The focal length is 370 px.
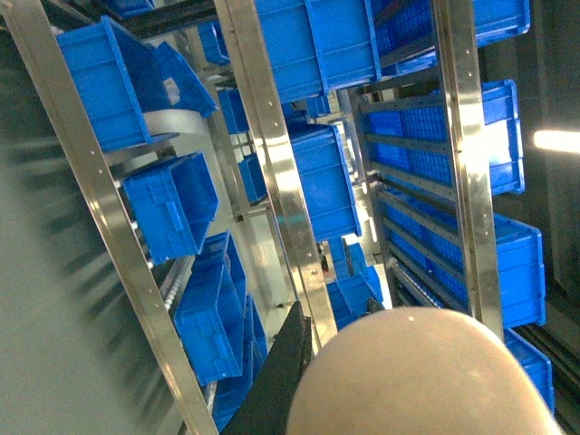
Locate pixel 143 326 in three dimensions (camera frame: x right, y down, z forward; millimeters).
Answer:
(-424, 281, 998)

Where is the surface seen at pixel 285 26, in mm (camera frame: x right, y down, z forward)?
(-39, -596, 1090)

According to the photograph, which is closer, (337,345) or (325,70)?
(337,345)

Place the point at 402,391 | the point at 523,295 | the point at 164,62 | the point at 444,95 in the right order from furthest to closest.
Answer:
1. the point at 164,62
2. the point at 523,295
3. the point at 444,95
4. the point at 402,391

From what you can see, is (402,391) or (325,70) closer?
(402,391)

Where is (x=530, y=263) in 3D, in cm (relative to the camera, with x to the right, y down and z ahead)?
(69.1, 11.5, 107.6)

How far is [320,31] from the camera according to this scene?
1102mm

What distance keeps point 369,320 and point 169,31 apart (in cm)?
199.6

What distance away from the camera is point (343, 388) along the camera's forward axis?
0.233ft

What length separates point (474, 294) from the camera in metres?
1.115

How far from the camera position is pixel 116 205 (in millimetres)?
962

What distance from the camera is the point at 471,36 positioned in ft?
2.877

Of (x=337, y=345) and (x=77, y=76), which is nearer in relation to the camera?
(x=337, y=345)

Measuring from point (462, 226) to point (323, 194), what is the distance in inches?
17.44

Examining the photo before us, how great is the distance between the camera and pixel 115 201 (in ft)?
3.153

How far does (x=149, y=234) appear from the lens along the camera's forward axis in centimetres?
126.8

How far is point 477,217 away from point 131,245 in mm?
947

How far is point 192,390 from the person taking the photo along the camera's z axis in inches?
42.01

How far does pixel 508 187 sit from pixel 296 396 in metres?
1.210

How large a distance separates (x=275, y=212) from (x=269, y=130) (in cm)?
22.7

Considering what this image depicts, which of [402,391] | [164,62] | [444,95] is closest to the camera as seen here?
[402,391]

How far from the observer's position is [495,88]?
1.007m

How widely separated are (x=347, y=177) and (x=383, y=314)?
1.122 meters
